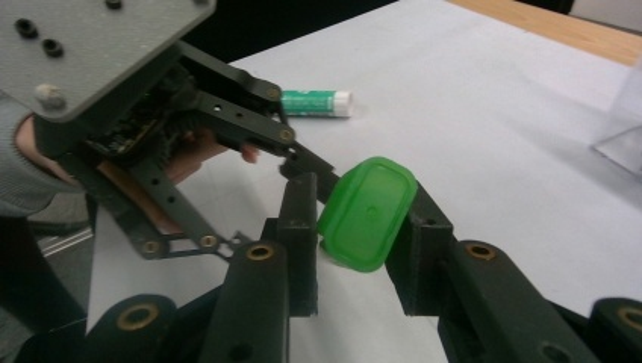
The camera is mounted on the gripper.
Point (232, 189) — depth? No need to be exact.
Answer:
11 inches
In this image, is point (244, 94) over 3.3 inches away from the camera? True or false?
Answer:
true
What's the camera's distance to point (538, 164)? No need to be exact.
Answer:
10 inches
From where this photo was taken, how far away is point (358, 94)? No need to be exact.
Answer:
14 inches
